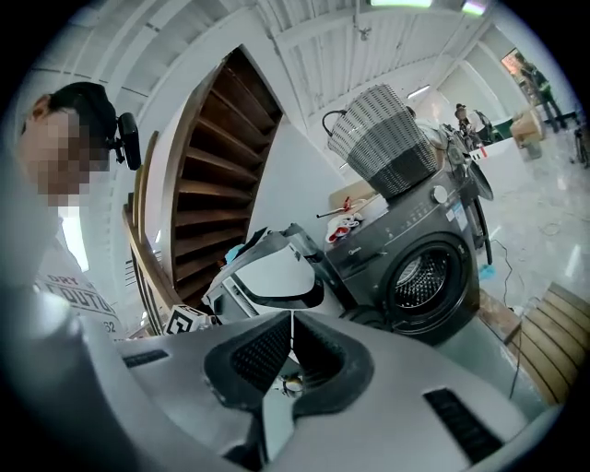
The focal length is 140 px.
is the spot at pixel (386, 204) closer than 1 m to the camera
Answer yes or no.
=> Yes
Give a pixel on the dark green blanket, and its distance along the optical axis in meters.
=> I don't see any dark green blanket in this image.
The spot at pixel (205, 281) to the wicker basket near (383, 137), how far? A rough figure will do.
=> 2.00 m
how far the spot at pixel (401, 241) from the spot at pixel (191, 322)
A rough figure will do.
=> 0.62 m
